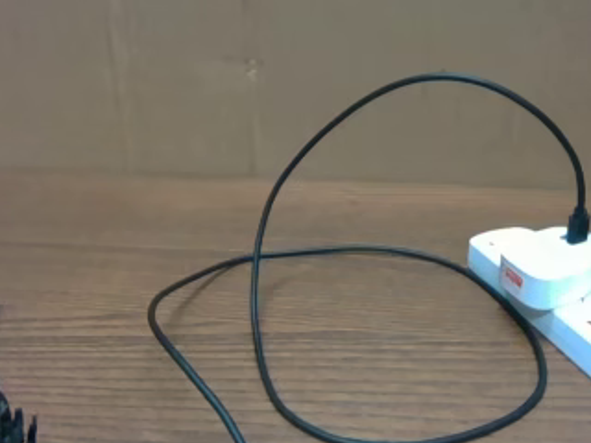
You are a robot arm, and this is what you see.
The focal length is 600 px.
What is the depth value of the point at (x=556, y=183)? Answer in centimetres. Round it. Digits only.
60
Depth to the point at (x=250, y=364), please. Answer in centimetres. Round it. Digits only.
38
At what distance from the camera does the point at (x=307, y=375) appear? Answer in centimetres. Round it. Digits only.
37
